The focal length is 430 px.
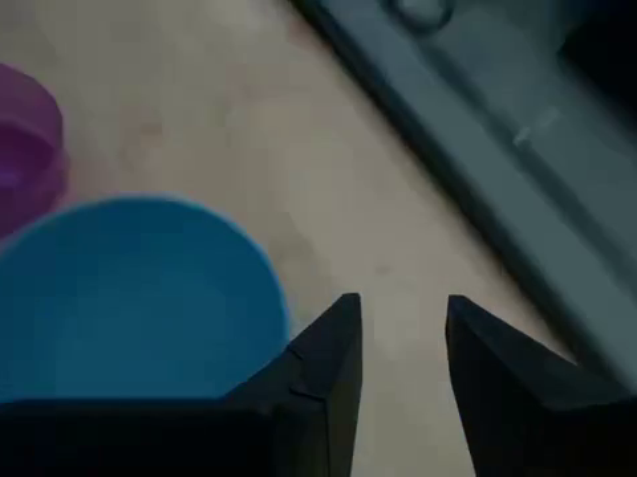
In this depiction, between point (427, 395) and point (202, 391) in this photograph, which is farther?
point (427, 395)

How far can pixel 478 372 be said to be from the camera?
76mm

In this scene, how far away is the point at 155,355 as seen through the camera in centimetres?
25.7

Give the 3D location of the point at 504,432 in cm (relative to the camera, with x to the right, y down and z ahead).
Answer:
(3.0, 3.1, 6.6)

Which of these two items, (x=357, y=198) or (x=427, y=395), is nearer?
(x=427, y=395)

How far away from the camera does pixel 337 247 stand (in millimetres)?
332

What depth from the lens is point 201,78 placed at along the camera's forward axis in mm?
373

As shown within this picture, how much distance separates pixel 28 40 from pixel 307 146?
9.09 inches

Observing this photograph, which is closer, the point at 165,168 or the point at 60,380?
the point at 60,380

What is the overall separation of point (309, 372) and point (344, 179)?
30.1cm

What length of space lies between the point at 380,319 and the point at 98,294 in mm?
182

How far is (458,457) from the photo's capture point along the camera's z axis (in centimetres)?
28.3

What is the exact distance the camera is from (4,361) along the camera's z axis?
222 millimetres

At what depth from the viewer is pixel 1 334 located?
8.76 inches

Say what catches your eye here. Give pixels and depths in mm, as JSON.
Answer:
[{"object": "blue bowl", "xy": [108, 312], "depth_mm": 259}]

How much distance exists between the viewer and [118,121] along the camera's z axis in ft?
1.118

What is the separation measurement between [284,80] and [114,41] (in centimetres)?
14.2

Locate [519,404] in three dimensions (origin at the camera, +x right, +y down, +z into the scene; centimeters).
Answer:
(2.9, 2.4, 6.0)
